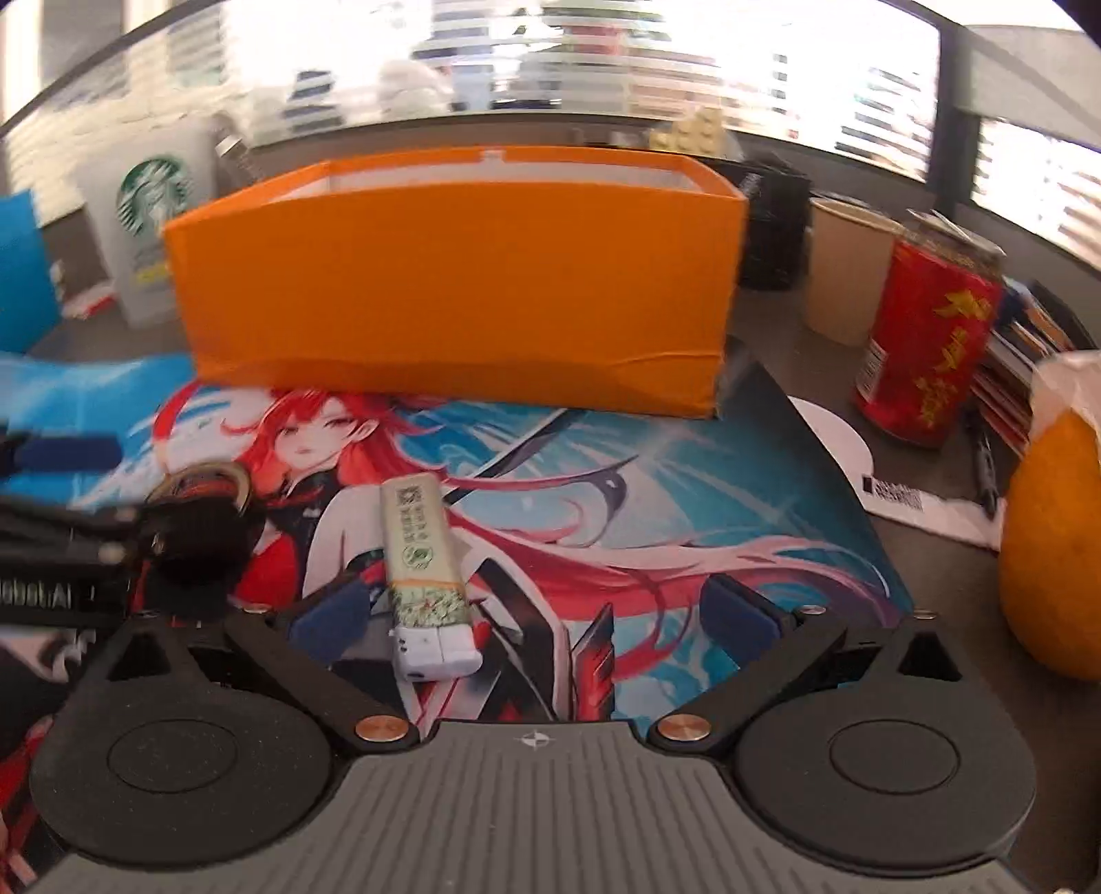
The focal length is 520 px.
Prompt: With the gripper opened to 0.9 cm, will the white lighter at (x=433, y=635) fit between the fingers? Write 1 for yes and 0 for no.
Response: 0

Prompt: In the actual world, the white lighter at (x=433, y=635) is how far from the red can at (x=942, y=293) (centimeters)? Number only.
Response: 25.2

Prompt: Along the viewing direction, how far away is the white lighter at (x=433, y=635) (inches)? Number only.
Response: 5.5

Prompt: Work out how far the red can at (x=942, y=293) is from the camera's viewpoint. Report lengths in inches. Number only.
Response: 6.7

